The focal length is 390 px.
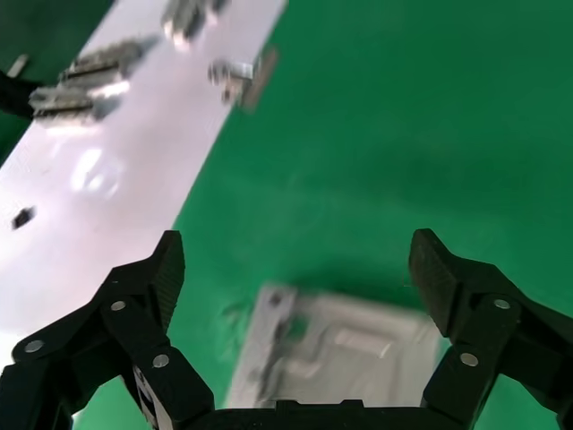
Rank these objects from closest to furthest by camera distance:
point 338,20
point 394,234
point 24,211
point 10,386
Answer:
point 10,386 → point 394,234 → point 338,20 → point 24,211

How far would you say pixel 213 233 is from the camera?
349 mm

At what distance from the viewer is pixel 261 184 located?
355 mm

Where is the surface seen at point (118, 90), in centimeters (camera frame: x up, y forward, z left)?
(20.8, 64.1, 28.2)

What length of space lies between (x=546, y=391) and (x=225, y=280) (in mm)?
251

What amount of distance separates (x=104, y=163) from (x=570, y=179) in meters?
0.527

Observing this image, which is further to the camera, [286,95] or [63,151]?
[63,151]

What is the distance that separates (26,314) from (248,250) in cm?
33.7

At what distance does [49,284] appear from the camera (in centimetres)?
47.5

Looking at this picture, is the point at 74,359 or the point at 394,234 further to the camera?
the point at 394,234

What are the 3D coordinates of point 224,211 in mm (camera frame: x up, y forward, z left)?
(3, 355, 57)

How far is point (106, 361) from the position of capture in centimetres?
10.3

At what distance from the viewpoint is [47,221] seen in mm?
527

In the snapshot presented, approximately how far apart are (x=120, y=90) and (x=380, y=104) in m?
0.472

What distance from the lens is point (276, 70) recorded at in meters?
0.408

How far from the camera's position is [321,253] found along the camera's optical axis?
0.310 meters

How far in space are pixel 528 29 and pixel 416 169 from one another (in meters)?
0.164

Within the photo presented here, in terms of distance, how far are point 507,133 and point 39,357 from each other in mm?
331

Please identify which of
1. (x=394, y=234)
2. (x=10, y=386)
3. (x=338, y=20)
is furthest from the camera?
(x=338, y=20)

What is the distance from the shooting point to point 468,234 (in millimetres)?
283

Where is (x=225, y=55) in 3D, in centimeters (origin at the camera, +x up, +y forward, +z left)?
(25.2, 61.5, 9.8)

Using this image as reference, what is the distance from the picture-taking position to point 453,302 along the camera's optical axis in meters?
0.123

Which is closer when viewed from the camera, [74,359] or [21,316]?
[74,359]
